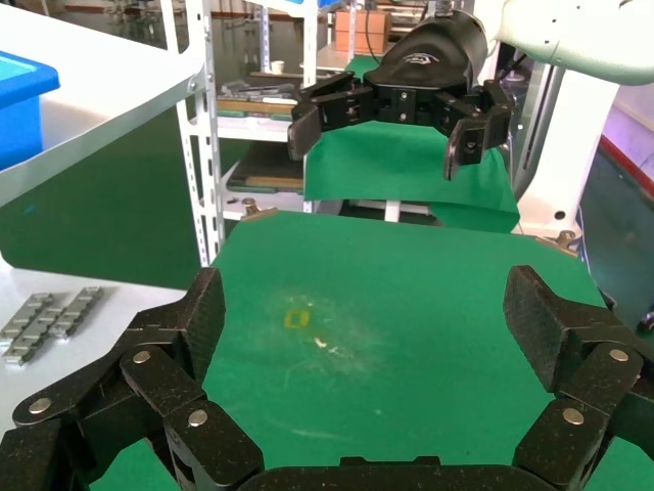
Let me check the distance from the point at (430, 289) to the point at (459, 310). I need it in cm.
5.5 centimetres

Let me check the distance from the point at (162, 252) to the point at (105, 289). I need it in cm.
140.2 centimetres

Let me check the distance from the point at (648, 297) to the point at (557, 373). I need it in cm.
236.2 centimetres

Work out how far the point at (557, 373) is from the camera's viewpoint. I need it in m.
0.124 metres

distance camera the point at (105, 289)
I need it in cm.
77.3 centimetres

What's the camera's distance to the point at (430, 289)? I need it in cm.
65.1 centimetres

